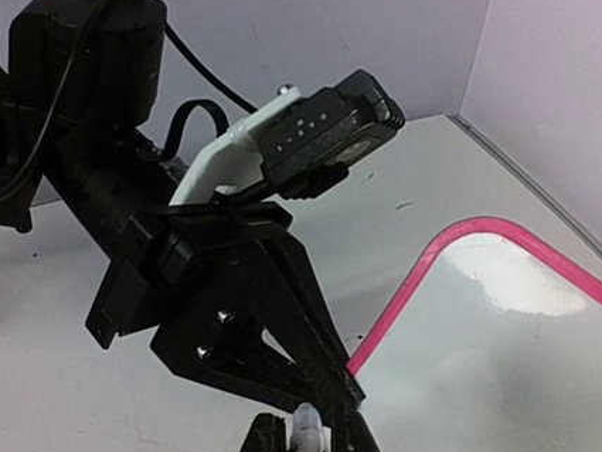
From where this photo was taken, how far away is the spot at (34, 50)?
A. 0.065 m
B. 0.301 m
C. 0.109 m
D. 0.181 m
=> D.
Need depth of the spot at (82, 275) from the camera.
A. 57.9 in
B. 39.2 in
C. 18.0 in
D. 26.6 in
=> C.
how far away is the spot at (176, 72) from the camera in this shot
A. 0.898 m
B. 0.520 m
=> B.
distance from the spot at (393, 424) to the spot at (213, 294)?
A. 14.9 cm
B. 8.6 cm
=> B.
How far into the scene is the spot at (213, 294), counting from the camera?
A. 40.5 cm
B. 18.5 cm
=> B.
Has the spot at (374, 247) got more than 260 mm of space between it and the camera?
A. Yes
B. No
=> A.
